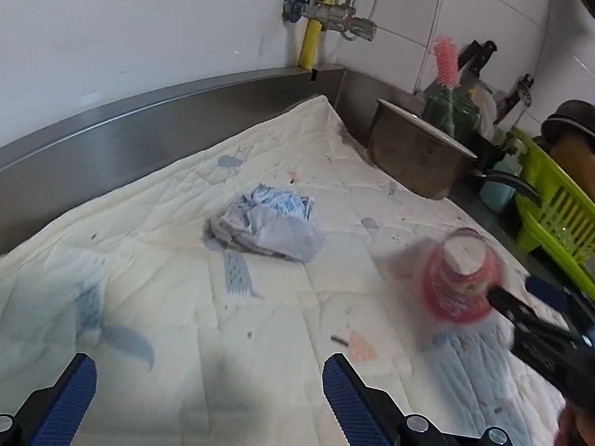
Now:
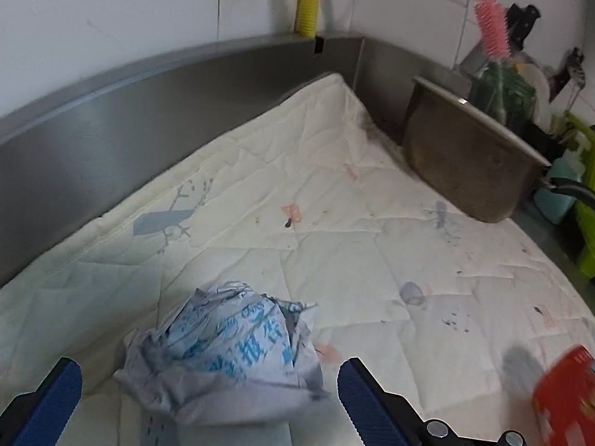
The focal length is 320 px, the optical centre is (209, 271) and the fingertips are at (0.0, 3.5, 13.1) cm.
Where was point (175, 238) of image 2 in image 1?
[231, 176]
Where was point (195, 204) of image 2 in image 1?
[243, 158]
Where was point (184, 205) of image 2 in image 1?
[240, 156]
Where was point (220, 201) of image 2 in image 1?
[254, 161]
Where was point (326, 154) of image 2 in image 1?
[314, 146]
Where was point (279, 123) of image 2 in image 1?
[286, 122]
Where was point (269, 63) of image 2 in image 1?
[279, 88]
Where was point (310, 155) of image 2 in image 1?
[303, 145]
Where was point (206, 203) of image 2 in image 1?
[247, 160]
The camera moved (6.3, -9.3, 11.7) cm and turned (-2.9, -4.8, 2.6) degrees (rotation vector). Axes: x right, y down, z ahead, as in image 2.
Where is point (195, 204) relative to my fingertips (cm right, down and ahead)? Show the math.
Match in image 1: (243, 158)
Lens distortion: small
With the camera's turn undone = (243, 158) rotated by (2.9, 4.8, -2.6) degrees = (266, 136)
Shift in x = 266 - 195 = 71 px
Pixels from centre = 266 - 209 = 57 px
Depth = (focal length * move right - pixels from centre * move ahead) / shift = (320 * 6.3 - 57 * 11.7) / 71 = (2016 - 666.9) / 71 = 1349.1 / 71 = 19.0 cm
Right of the camera = (x - centre x) * depth / focal length = (195 - 209) * 19.0 / 320 = -0.8 cm
Down from the camera = (y - centre y) * depth / focal length = (204 - 271) * 19.0 / 320 = -4.0 cm
Offset = (right, down, depth) - fingertips = (-0.8, -4.0, 19.0) - (0.0, 3.5, 13.1) = (-0.8, -7.5, 5.9) cm
Would the fingertips close on that exact spot? no
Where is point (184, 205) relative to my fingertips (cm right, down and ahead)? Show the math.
Match in image 1: (240, 156)
Lens distortion: small
With the camera's turn undone = (240, 156) rotated by (2.9, 4.8, -2.6) degrees = (262, 134)
Shift in x = 262 - 184 = 78 px
Pixels from centre = 262 - 209 = 53 px
Depth = (focal length * move right - pixels from centre * move ahead) / shift = (320 * 6.3 - 53 * 11.7) / 78 = (2016 - 620.1) / 78 = 1395.9 / 78 = 17.9 cm
Right of the camera = (x - centre x) * depth / focal length = (184 - 209) * 17.9 / 320 = -1.4 cm
Down from the camera = (y - centre y) * depth / focal length = (205 - 271) * 17.9 / 320 = -3.7 cm
Offset = (right, down, depth) - fingertips = (-1.4, -3.7, 17.9) - (0.0, 3.5, 13.1) = (-1.4, -7.2, 4.8) cm
Would the fingertips close on that exact spot? no
